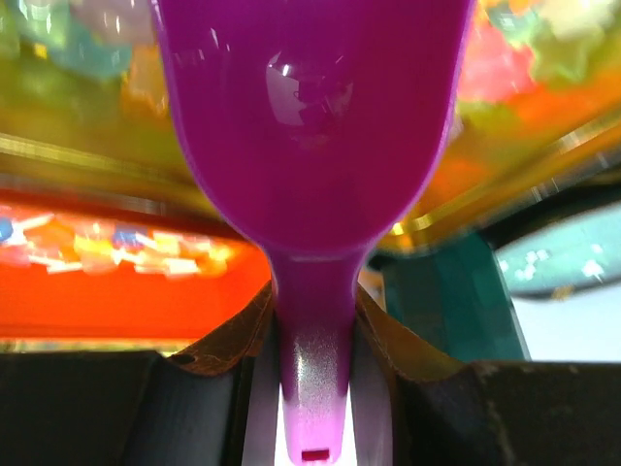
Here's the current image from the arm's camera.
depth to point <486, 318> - 21.5 cm
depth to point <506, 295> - 23.0 cm
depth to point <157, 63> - 11.4 cm
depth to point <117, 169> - 10.9 cm
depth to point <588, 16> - 11.8 cm
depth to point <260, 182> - 8.6 cm
